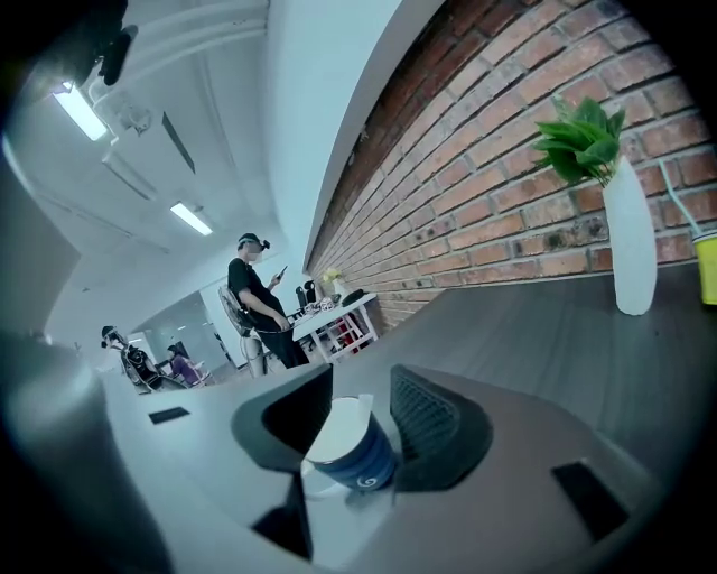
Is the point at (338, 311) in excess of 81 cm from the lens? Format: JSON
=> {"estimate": true}
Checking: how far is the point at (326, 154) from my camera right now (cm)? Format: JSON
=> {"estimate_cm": 62.3}
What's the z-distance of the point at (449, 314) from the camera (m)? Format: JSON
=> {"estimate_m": 0.414}
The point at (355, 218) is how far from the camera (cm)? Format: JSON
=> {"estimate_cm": 95.6}
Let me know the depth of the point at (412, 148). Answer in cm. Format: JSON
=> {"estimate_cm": 44.1}
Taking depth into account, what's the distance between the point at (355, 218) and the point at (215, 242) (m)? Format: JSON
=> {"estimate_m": 4.279}
